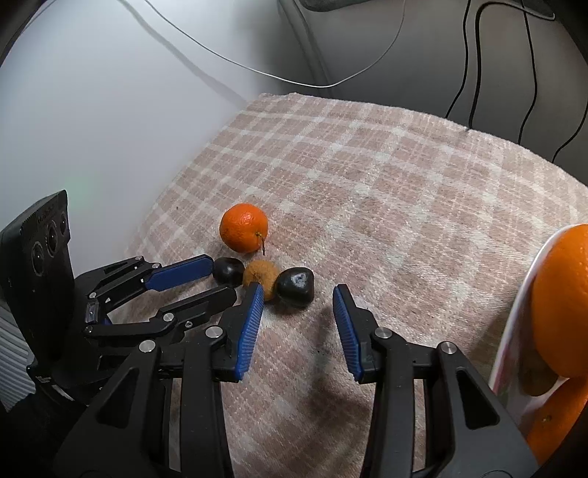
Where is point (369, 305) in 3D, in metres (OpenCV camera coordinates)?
(0.044, 0.044, 0.127)

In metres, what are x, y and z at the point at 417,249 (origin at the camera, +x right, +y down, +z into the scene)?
(0.079, 0.011, 0.131)

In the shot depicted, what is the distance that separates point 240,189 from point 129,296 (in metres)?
0.148

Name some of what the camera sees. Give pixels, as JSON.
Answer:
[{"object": "plate", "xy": [515, 320]}]

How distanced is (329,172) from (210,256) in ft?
0.421

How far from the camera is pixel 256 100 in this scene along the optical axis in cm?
32.2

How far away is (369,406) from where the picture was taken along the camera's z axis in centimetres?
9.4

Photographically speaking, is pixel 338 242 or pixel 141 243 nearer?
pixel 338 242

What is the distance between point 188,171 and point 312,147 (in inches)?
7.33

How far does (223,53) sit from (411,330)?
41.2 cm

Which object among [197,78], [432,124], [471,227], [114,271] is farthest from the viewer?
[197,78]

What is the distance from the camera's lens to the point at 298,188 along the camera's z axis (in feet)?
0.641

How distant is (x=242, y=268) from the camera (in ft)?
0.540

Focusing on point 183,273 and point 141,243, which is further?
point 141,243

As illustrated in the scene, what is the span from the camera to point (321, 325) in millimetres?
131

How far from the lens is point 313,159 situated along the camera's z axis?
207mm

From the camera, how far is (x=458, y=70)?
0.198 meters

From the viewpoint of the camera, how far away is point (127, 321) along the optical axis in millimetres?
188
